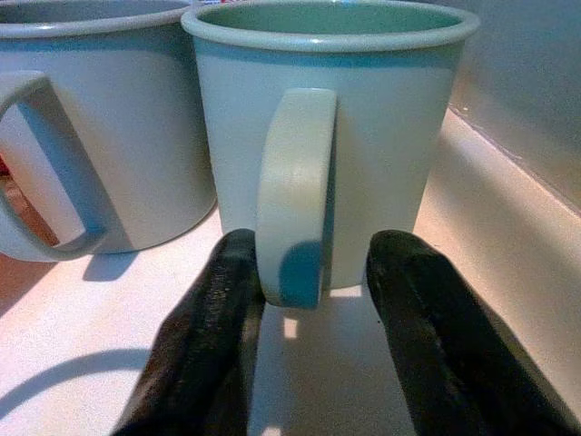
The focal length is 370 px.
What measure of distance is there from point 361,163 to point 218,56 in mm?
46

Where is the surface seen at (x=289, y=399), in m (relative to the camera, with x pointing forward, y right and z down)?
(0.099, 0.000, 0.050)

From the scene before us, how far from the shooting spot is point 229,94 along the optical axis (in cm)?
9.9

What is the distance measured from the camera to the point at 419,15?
0.413 feet

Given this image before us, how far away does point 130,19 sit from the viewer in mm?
107

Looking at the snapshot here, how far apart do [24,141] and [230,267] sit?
0.295ft

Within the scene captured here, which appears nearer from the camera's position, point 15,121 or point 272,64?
point 272,64

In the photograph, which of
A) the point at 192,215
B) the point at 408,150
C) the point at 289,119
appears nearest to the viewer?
the point at 289,119

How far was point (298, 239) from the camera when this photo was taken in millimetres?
67

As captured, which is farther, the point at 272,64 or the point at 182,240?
the point at 182,240

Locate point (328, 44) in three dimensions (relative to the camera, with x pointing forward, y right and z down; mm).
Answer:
(79, 8, -37)

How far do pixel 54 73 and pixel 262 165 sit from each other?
8.1cm

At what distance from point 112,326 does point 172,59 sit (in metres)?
0.09

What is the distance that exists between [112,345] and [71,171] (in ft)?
0.20

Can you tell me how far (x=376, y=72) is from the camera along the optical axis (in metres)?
0.09

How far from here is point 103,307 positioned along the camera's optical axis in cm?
12.7

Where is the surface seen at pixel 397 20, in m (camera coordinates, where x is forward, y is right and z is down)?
(0.133, 0.039, -0.070)

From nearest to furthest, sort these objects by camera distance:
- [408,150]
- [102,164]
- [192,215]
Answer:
[408,150] < [102,164] < [192,215]

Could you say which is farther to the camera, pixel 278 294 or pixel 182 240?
pixel 182 240

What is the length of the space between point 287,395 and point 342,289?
0.04 metres

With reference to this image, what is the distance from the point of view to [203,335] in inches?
2.43

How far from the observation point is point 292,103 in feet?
0.27

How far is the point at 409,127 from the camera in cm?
9.8
